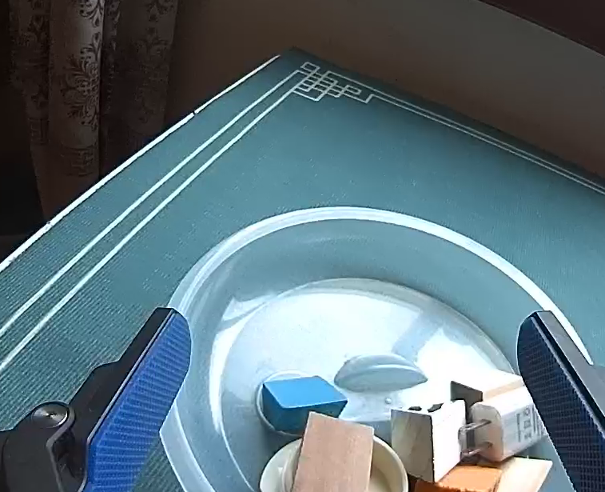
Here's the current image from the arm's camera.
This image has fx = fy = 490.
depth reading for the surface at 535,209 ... 0.391 m
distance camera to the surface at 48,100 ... 0.617 m
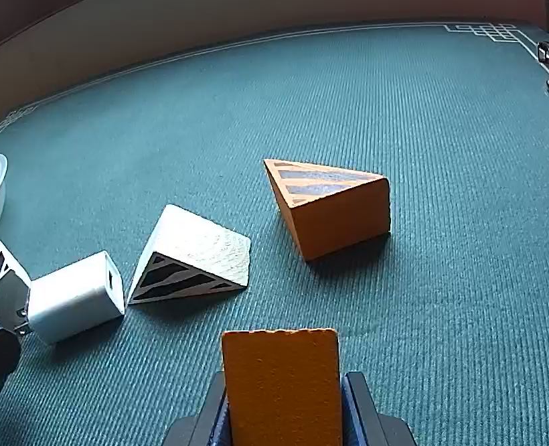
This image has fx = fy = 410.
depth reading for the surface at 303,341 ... 0.097 m
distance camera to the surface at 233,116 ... 0.292 m
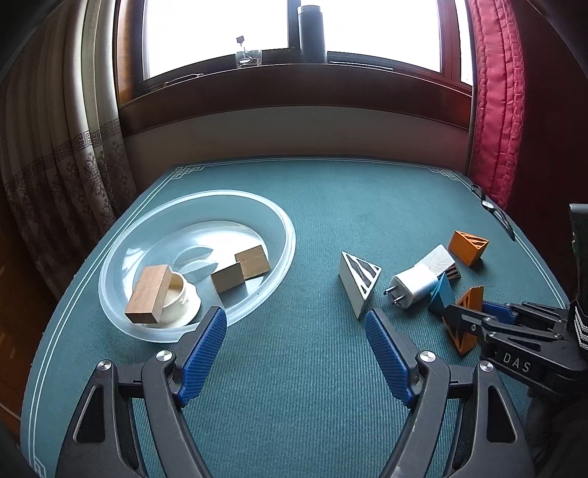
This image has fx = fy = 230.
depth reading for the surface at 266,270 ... 0.223 m
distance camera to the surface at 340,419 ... 0.119 m
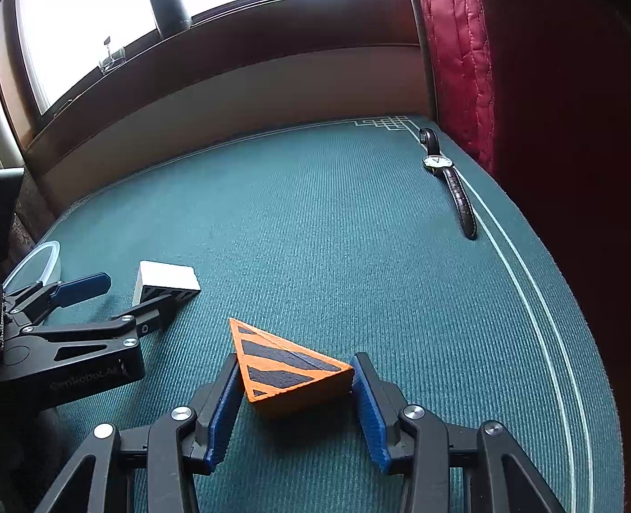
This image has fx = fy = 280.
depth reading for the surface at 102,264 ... 0.232 m
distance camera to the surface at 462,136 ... 0.283 m
